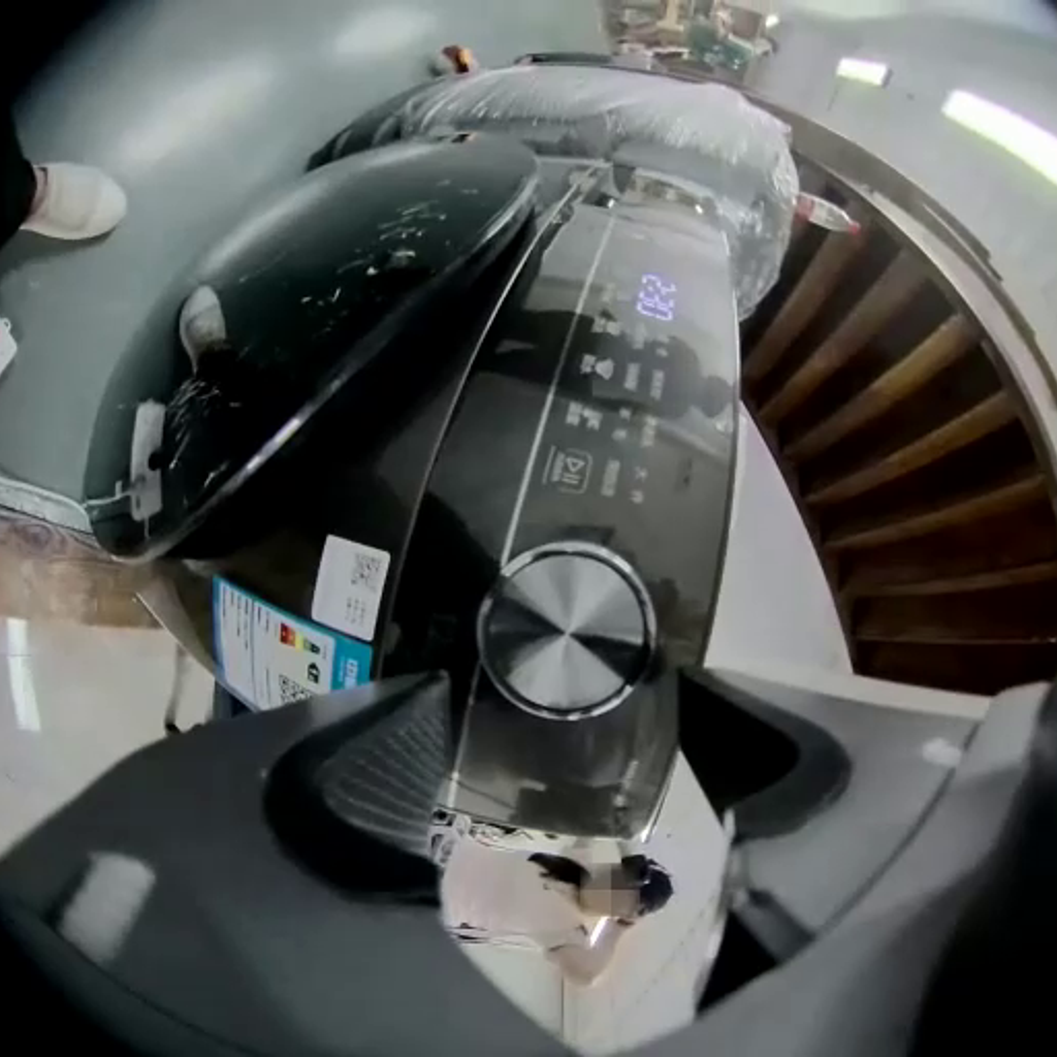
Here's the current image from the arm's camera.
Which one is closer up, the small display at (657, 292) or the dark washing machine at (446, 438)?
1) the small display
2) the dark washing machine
2

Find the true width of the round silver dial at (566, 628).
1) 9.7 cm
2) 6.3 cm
2

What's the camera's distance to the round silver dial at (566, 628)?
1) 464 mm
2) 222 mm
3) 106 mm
3

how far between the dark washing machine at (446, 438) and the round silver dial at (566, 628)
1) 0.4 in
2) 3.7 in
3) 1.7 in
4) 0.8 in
2

